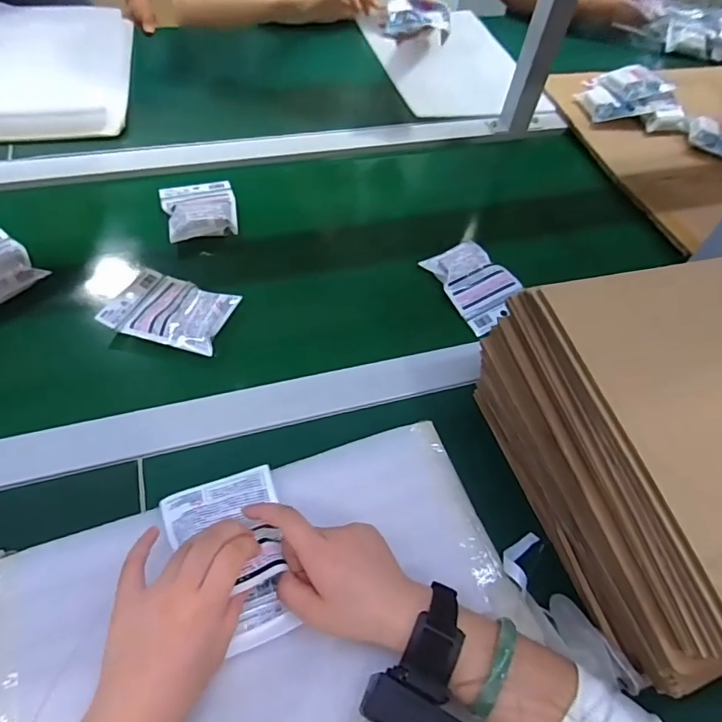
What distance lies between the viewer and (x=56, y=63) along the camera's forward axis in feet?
2.86

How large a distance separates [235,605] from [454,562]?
0.19 metres

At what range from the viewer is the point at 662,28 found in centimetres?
107.9

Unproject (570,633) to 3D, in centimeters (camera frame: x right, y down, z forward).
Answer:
(16.8, 21.9, 40.3)

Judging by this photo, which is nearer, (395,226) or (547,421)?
(547,421)

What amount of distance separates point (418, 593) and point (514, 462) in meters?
0.17

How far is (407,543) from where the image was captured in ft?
1.50

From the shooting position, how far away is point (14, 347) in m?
0.69

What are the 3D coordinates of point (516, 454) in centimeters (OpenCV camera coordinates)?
(15.0, 9.0, 48.5)

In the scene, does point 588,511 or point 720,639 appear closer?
point 720,639

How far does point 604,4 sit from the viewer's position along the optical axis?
1.07 meters

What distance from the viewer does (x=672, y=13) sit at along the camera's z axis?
1057mm

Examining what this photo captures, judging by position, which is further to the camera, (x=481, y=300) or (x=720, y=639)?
(x=481, y=300)

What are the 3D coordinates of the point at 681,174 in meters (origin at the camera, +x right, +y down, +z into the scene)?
(0.549, -0.320, 0.858)

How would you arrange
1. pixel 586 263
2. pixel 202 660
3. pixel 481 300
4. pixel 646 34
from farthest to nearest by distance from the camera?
pixel 646 34 → pixel 586 263 → pixel 481 300 → pixel 202 660

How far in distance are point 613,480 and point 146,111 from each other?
0.83 meters

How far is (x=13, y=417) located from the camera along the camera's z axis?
0.71 metres

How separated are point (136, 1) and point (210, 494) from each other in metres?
1.02

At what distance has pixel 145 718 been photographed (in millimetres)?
300

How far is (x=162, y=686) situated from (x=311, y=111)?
840mm

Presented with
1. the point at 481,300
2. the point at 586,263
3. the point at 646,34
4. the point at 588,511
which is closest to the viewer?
the point at 588,511

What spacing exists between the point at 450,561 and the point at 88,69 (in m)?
0.98

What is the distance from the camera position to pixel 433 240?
3.710ft
